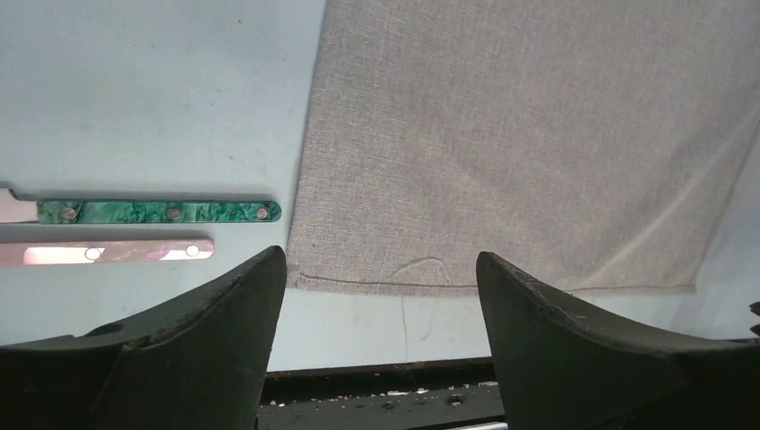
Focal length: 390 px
[request] Is the tool tip left of the green marbled utensil handle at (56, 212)? Return JSON.
[reply] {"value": false}
[request] Along the tool's pointing axis, how far past the tip is the green marbled utensil handle? Answer in cm. Return JSON.
[reply] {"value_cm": 4.1}
[request] Must the jaws be moved left so they line up with the cloth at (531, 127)? Return JSON.
[reply] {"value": false}
[request] What is the projected distance from the fingertips to the cloth along the approach direction? Answer in cm. Return JSON.
[reply] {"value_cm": 16.0}
